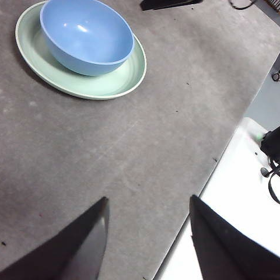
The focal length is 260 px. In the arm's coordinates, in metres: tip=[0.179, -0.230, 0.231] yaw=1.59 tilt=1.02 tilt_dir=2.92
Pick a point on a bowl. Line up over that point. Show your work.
Bowl: at (86, 36)
Where the gripper would land: (82, 274)
Gap right in the picture ≈ -0.048 m
Gap up in the picture ≈ 0.349 m
Picture right, in the arm's axes = (cos(yaw), sin(yaw)) = (cos(1.59), sin(1.59)) = (-0.019, 1.000)
Picture up, in the arm's axes = (-sin(yaw), cos(yaw)) = (-1.000, -0.019)
Move = gap right × picture right + gap up × picture up = -0.048 × (-0.019, 1.000) + 0.349 × (-1.000, -0.019) = (-0.348, -0.055) m
New position = tip + move = (0.179, -0.230) + (-0.348, -0.055) = (-0.169, -0.285) m
Length of the move = √((-0.348)² + (-0.055)²) = 0.352 m
Lined up before the move (within 0.02 m)? 0.352 ≥ 0.02, so no
